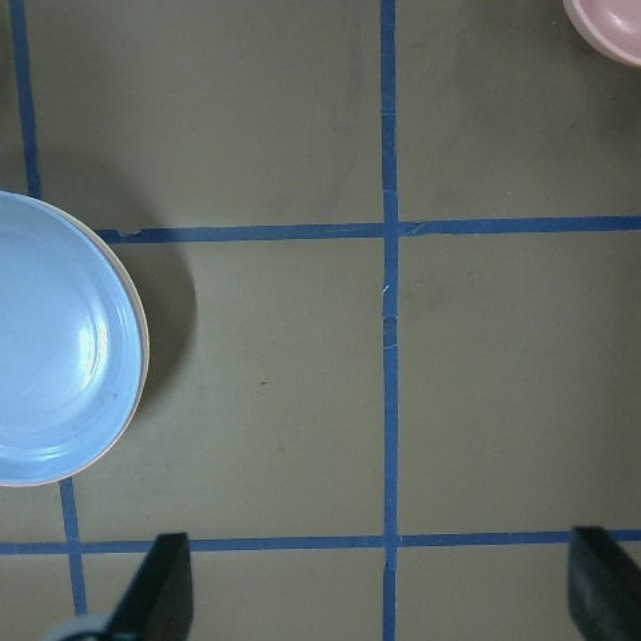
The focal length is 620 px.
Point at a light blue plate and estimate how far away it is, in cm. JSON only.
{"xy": [23, 327], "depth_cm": 44.0}
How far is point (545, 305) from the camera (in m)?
0.443
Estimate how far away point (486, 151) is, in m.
0.424
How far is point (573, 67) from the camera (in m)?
0.414
